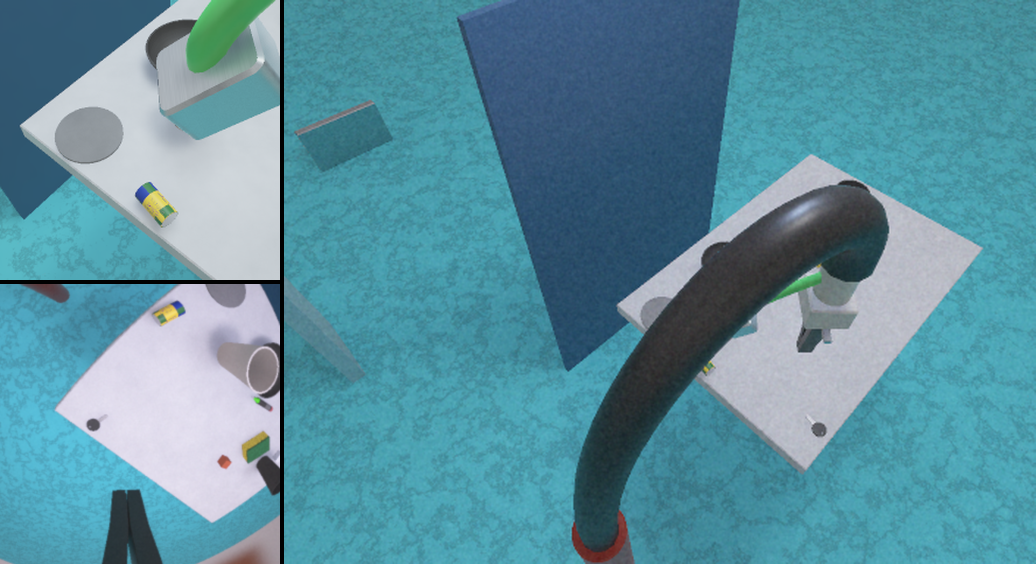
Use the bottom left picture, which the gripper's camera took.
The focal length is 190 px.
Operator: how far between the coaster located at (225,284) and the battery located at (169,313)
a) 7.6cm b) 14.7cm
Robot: b
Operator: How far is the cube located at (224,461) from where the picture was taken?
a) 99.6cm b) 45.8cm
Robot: b
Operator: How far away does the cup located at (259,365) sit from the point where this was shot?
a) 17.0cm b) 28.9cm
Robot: b
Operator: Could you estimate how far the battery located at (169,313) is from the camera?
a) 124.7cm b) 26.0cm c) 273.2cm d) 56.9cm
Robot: b
